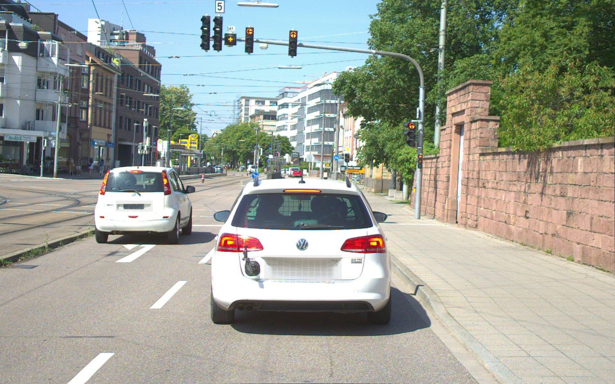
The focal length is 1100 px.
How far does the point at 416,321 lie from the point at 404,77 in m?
36.1

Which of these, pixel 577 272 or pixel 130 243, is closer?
pixel 577 272

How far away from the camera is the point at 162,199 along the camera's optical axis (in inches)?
866

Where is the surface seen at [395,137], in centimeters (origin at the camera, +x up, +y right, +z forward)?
(283, 510, 6202)

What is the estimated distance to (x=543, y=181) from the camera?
68.9ft

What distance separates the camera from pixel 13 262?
56.2ft

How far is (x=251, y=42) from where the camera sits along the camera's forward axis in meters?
35.2

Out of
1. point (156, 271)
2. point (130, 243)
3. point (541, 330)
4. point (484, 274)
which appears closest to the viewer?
point (541, 330)

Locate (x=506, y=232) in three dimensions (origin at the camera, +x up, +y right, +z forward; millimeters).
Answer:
(-990, 4497, 24519)

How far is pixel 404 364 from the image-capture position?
8.91 metres

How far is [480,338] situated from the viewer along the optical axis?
10128 mm

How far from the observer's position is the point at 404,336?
406 inches

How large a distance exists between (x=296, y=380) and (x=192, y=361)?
1.11 metres

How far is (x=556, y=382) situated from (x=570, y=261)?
404 inches

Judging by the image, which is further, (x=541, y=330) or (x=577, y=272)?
(x=577, y=272)

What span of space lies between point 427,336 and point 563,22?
26.2 meters

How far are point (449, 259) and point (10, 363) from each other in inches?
416

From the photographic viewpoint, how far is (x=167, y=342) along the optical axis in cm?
990

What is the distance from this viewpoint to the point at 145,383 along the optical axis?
796cm

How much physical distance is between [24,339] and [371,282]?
3.21m

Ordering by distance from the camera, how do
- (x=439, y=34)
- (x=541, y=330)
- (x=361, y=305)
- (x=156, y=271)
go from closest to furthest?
(x=361, y=305) < (x=541, y=330) < (x=156, y=271) < (x=439, y=34)

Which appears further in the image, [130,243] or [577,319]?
[130,243]

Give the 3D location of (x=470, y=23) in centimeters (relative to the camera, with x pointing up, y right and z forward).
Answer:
(648, 653, 4345)
